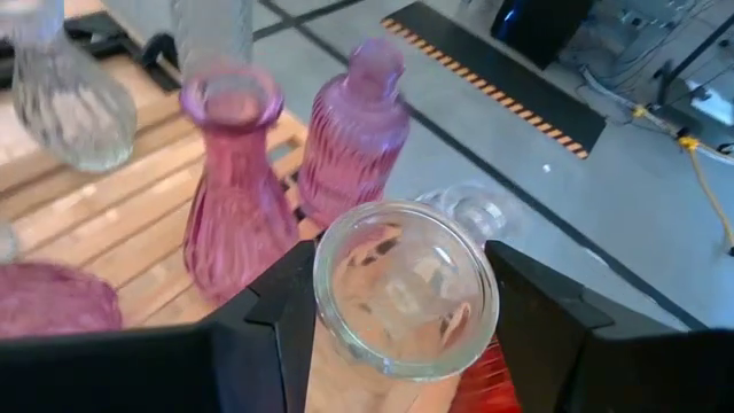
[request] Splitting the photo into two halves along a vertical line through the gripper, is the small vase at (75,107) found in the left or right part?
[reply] Left.
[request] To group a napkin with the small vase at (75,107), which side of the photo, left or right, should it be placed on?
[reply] Left.
